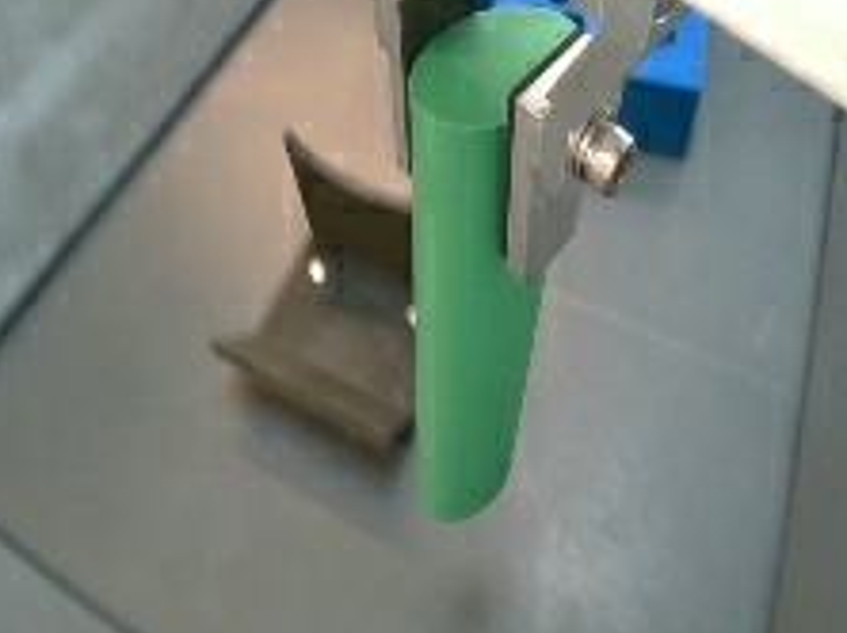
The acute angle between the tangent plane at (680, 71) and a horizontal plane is 1 deg.
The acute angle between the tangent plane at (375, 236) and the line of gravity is 3 deg.
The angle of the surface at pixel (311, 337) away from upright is 90 deg.
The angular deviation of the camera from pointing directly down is 34 deg.
